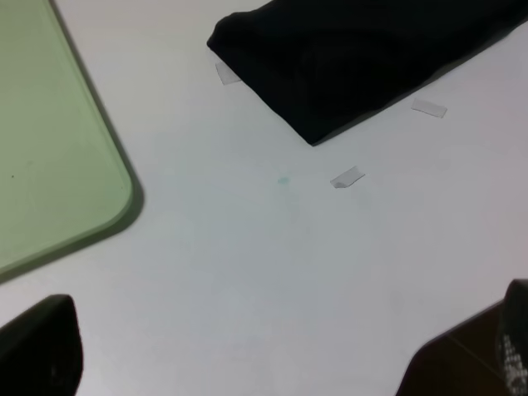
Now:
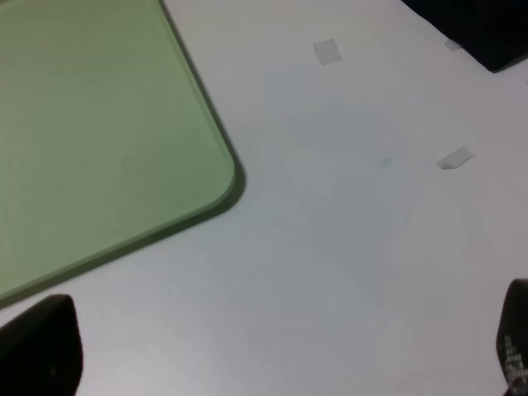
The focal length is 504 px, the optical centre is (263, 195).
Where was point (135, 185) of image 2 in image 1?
[23, 203]
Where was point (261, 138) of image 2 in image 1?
[161, 155]
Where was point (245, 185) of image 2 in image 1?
[145, 201]
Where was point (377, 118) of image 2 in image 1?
[275, 138]
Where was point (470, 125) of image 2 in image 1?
[360, 146]
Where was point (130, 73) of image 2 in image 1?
[20, 85]
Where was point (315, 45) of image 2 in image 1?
[217, 64]
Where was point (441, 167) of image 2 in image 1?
[335, 186]
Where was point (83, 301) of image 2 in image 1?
out of view
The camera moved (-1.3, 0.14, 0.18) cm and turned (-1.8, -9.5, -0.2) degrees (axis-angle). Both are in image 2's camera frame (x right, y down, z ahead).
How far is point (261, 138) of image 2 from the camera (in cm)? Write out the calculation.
Match in image 1: (161, 155)
Lens distortion: small
Corrected for the turn = (161, 155) rotated by (1.8, 9.5, 0.2) degrees = (246, 140)
Shift in x = 246 − 261 = -15 px
Pixels from centre = 246 − 263 = -17 px
Depth = (focal length × move right − pixels from centre × move ahead) ÷ shift = (504 × (-1.3) − (-17) × 0.18) ÷ (-15) = (-655.2 − (-3.06)) ÷ (-15) = -652.14 ÷ (-15) = 43.5 cm
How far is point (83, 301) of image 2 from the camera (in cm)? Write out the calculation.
Match in image 1: out of view, so can't triangulate
Estimated depth ≈ 38.9 cm
